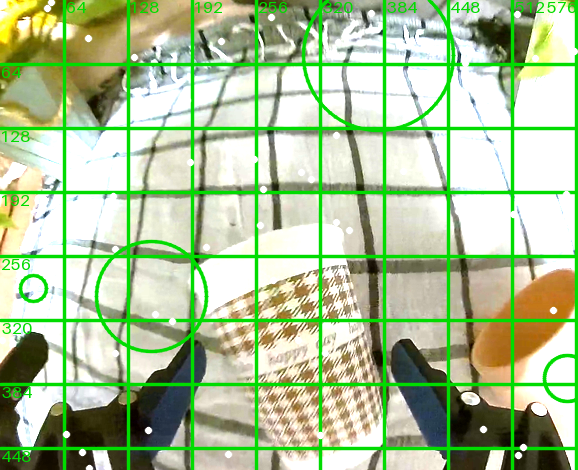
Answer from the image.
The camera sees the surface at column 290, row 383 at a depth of 8.0 cm.
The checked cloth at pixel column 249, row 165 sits 19.4 cm from the camera.
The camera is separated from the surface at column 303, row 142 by 19.5 cm.
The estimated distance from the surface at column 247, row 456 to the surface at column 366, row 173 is 19.4 cm.
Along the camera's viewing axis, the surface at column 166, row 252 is 17.8 cm out.
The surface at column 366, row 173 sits 17.5 cm from the camera.
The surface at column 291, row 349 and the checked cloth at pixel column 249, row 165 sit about 14.6 cm from each other.
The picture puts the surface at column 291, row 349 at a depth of 8.2 cm.
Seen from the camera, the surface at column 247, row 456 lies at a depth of 11.5 cm.
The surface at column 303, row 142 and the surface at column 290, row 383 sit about 16.6 cm from each other.
